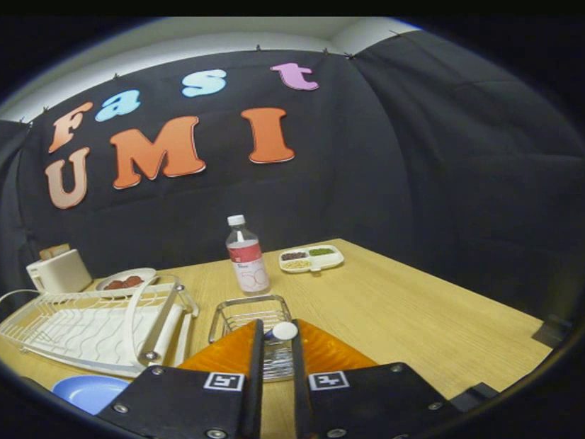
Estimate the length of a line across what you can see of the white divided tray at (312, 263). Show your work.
Physical size ≈ 16.4 cm
Edges: (279, 263), (342, 254)
Size in pixels = √((342 − 279)² + (263 − 254)²) = 64 px
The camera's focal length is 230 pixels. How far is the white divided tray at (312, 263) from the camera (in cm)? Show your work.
Depth = focal length × physical size / size in pixels = 230 × 16.4 / 64 = 58.9 cm
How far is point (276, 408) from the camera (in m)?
0.171
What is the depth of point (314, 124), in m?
0.728
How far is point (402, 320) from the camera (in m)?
0.282
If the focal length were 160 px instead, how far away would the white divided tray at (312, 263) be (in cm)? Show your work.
Depth = focal length × physical size / size in pixels = 160 × 16.4 / 64 = 41.0 cm
